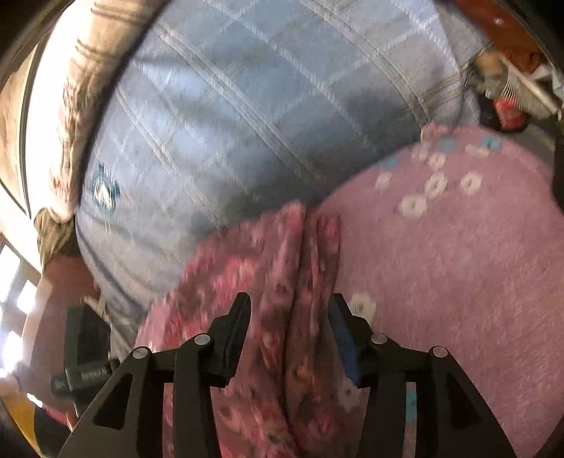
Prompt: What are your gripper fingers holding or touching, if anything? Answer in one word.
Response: Cloth

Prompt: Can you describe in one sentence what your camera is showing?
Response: Two black gripper fingers are at a bunched red-pink floral cloth, with a pink flower-patterned cover beside it and a blue plaid cover behind.

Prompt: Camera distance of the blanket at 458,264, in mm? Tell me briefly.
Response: In this image, the depth of the blanket at 458,264 is roughly 91 millimetres.

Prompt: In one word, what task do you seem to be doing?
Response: Folding

